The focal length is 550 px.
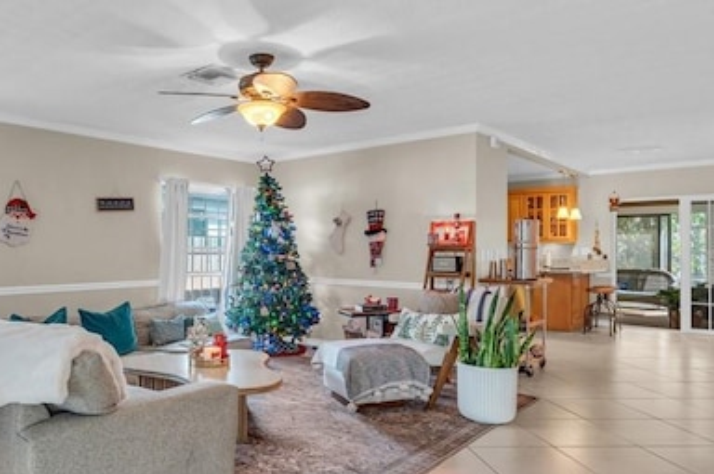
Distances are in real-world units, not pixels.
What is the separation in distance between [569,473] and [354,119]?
3.61 metres

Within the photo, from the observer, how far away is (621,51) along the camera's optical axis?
13.0 ft

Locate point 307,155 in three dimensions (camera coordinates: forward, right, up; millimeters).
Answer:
(7282, -686, 1063)

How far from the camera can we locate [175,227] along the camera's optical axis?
245 inches

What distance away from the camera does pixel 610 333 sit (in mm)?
8680

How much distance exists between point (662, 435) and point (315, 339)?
13.3ft

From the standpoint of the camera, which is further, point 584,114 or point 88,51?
point 584,114

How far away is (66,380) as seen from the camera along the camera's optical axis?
1772mm

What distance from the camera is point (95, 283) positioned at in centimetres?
550

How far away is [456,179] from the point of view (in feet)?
20.0

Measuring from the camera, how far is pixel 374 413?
4312 millimetres

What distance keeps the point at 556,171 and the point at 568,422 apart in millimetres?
5794

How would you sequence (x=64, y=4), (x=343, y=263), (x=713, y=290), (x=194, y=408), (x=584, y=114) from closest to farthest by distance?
(x=194, y=408)
(x=64, y=4)
(x=584, y=114)
(x=343, y=263)
(x=713, y=290)

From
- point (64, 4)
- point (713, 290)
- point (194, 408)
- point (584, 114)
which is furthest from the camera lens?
point (713, 290)

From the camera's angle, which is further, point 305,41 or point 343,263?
point 343,263

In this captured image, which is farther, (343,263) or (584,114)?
(343,263)

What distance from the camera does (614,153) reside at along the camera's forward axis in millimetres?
8073

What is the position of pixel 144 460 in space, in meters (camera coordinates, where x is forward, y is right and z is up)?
(2.11, -0.87, -0.91)

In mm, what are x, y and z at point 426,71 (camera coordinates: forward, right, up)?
(4160, 464, 1179)

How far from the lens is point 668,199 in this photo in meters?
9.17

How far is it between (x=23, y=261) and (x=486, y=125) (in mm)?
4821

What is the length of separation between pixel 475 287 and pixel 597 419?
1874 mm

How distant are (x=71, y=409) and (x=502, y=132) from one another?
18.0ft
